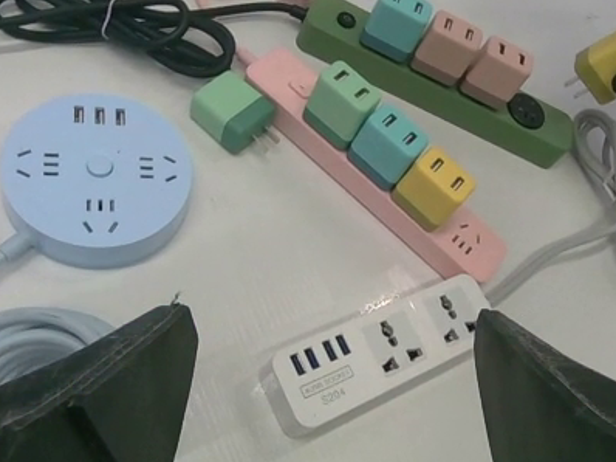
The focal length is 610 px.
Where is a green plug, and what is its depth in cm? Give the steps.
Location: (229, 109)
Edges: (204, 85), (258, 135)
Size in the image = sqrt((258 - 204)**2 + (135 - 85)**2) = 74 px
Real size ~ 5.0 cm
Depth = focal length * real size / size in the image = 610 * 5.0 / 74 = 41.2 cm
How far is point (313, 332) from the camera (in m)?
0.392
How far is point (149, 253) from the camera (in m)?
0.370
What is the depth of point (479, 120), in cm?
50.7
